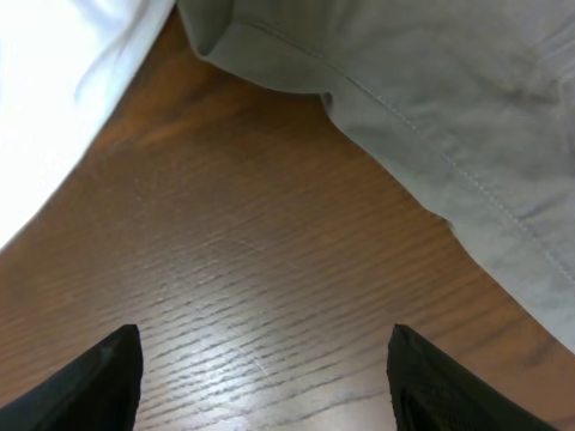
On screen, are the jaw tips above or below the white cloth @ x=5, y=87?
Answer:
below
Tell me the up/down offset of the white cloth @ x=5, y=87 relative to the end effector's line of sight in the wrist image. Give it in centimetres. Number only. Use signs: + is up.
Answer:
5.0
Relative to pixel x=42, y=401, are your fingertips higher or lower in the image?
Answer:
higher
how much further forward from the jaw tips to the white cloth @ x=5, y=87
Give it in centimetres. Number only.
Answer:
11.9
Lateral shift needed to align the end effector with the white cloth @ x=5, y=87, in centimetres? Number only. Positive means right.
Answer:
-12.4
